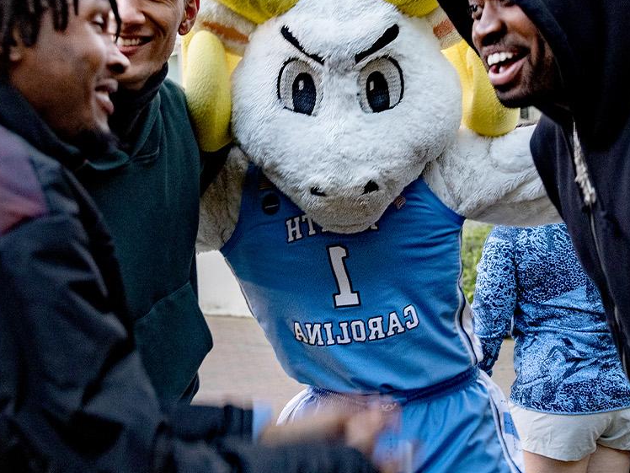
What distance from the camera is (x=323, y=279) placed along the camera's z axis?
271 centimetres

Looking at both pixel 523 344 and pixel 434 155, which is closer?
pixel 434 155

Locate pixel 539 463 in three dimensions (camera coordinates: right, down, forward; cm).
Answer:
(85, 85, 357)

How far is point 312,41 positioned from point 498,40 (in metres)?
0.87

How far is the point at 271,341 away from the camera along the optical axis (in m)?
2.99

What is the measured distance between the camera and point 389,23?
2705mm

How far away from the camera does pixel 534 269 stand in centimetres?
360

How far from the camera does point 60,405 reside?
1.15 metres

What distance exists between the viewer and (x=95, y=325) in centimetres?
120

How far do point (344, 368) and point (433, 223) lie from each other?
1.62 ft

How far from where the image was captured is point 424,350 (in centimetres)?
266

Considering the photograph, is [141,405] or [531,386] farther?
[531,386]

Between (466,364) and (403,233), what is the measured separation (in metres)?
0.42

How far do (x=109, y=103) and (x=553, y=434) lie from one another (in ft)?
7.97

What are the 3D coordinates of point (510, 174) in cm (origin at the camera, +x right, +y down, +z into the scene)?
(58, -18, 277)

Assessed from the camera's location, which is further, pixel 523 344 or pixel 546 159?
pixel 523 344

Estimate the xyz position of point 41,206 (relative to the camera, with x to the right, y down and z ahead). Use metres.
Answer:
(-0.34, -0.04, 1.19)

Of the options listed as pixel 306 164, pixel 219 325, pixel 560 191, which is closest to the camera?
pixel 560 191

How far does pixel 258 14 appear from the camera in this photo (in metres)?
2.79

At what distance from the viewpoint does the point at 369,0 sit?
2.75 m

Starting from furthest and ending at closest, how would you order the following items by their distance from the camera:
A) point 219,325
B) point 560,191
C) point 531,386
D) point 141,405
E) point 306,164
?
point 219,325, point 531,386, point 306,164, point 560,191, point 141,405

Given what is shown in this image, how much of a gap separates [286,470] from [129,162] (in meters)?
1.13

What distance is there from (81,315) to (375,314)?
155cm
